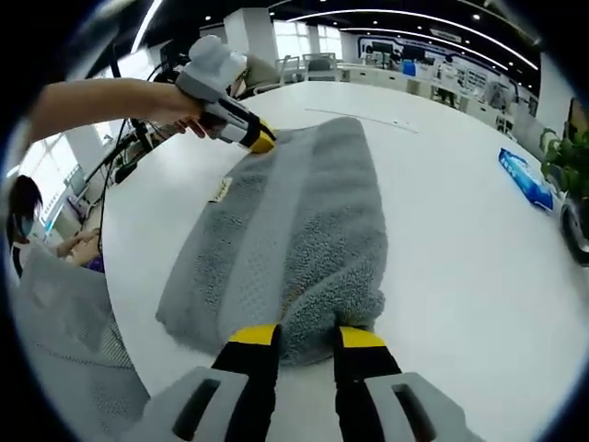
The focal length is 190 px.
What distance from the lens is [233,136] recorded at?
0.701ft

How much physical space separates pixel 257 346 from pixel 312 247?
0.254 feet

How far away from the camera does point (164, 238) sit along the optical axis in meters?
0.20

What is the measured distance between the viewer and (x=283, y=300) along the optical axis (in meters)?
0.12

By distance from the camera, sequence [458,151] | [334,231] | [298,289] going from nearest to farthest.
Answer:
[298,289]
[334,231]
[458,151]

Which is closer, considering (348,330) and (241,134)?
(348,330)

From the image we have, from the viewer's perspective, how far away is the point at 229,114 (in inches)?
7.84

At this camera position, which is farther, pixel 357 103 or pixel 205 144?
pixel 357 103

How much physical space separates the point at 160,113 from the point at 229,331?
0.24 meters

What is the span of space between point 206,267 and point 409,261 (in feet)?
0.55

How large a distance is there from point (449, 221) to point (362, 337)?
166 mm

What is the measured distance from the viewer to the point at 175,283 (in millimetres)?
134

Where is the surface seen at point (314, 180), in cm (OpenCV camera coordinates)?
(1.2, -5.5, 19.0)

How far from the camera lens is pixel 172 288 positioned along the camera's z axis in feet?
0.43

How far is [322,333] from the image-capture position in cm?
10.0

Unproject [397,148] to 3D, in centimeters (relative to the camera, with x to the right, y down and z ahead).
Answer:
(15.5, -14.2, 26.9)

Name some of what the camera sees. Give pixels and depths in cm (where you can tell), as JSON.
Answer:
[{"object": "towel", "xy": [294, 221], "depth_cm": 15.6}, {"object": "packet", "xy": [526, 177]}, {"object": "seated person", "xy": [23, 212]}]

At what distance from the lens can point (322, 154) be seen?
0.745 ft
